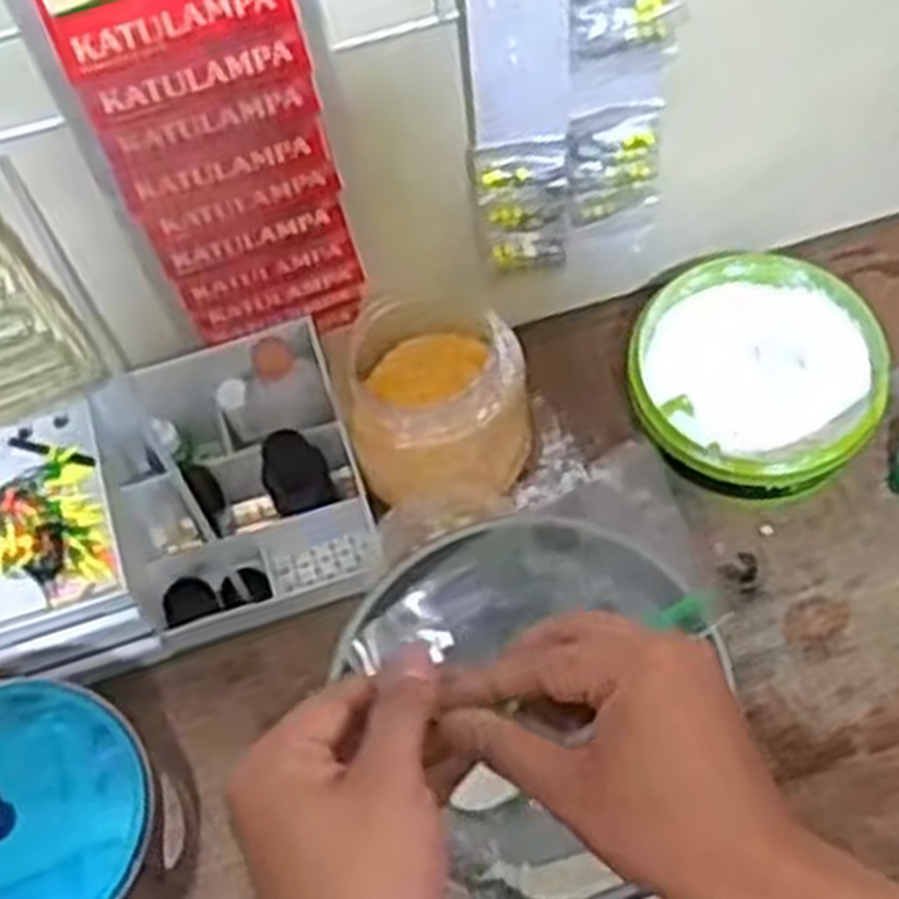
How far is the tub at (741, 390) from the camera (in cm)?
84.0
